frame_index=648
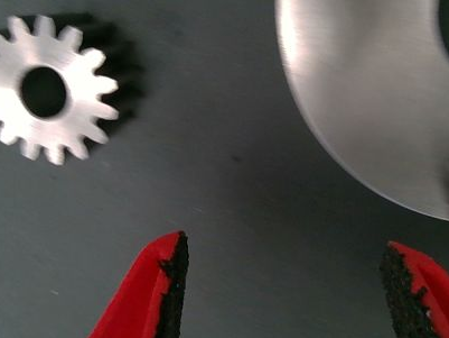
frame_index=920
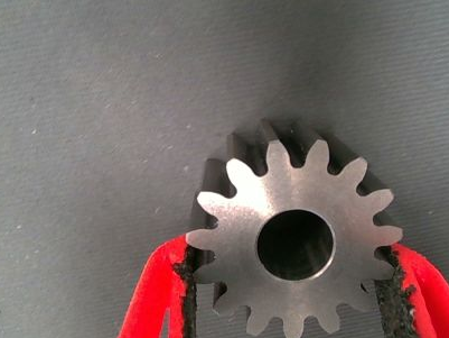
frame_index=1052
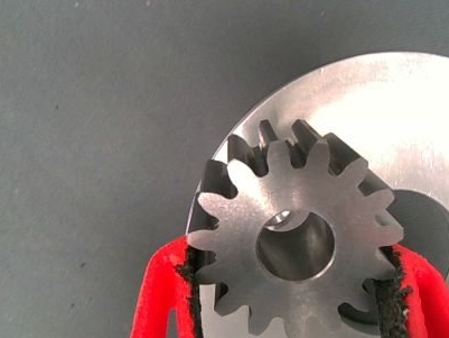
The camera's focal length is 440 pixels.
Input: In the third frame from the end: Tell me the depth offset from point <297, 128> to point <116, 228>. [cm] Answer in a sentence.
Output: The extra depth of point <116, 228> over point <297, 128> is 2.2 cm.
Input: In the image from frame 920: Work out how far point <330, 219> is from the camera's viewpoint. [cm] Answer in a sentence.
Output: Along the camera's viewing axis, point <330, 219> is 8.5 cm out.
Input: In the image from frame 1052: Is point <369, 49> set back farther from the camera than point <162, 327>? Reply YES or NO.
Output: YES
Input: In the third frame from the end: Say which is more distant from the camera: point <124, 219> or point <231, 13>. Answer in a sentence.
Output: Comparing point <124, 219> with point <231, 13>, the object at greater depth is point <124, 219>.
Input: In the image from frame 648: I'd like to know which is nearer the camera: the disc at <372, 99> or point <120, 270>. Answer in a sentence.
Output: In the comparison between the disc at <372, 99> and point <120, 270>, the closer to the camera is the disc at <372, 99>.
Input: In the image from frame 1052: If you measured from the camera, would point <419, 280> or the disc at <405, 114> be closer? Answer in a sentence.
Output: Of point <419, 280> and the disc at <405, 114>, nearest the camera position is point <419, 280>.
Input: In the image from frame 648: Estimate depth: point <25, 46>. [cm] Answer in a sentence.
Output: The estimated depth of point <25, 46> from the camera is 11.7 cm.
